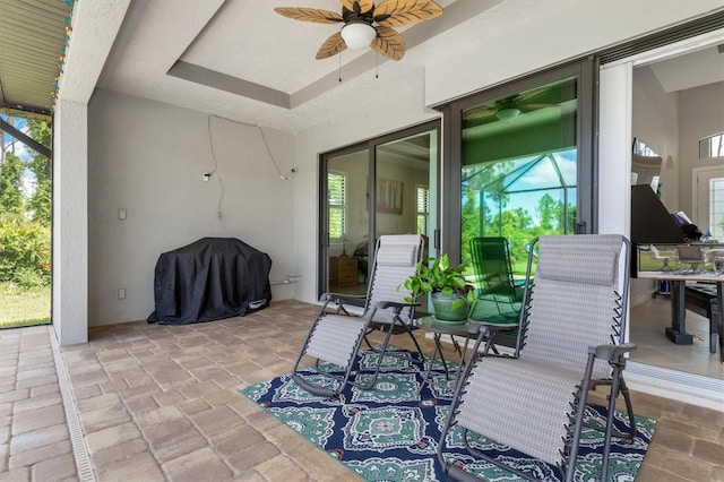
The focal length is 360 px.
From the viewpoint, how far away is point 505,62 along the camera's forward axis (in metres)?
3.30

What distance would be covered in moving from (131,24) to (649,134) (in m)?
6.67

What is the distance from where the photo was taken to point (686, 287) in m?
3.75

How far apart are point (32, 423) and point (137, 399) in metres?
0.52

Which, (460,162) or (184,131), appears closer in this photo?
(460,162)

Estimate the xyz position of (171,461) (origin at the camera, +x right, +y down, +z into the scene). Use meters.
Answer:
(-0.92, 1.07, 1.76)

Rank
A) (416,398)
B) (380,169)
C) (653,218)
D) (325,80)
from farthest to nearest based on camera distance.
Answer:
(380,169) → (325,80) → (653,218) → (416,398)

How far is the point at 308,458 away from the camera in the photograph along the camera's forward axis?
5.84 ft

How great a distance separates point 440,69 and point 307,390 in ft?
11.0

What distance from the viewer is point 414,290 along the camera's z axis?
2.51m

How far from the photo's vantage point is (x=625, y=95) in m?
2.81

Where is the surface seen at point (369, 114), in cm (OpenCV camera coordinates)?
(10, -178, 511)

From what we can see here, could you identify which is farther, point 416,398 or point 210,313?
point 210,313

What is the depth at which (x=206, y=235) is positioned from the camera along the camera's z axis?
5.35 meters

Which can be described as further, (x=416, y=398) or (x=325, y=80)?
(x=325, y=80)

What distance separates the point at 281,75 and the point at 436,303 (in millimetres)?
3612

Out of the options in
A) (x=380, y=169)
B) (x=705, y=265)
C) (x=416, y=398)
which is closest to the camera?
(x=416, y=398)

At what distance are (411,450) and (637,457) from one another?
1125mm

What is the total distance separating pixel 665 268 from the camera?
324 centimetres

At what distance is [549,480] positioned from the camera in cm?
164

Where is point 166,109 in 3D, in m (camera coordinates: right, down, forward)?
(-2.68, -1.81, 4.97)

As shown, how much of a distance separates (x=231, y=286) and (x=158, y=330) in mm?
1035

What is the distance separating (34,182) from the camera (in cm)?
436
